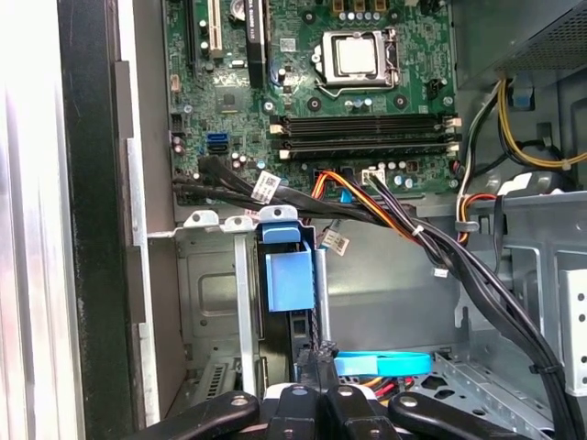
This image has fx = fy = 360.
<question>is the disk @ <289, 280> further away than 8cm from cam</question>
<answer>Yes.</answer>
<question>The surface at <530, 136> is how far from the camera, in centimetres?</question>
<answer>The depth is 33.7cm.</answer>
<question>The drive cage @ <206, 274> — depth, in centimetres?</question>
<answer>It's about 31.5cm away.</answer>
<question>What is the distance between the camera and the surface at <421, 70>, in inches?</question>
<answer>About 12.5in from the camera.</answer>
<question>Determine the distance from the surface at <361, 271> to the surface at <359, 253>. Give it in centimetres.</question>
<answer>It's about 1.7cm.</answer>
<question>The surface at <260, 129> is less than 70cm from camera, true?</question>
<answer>Yes.</answer>
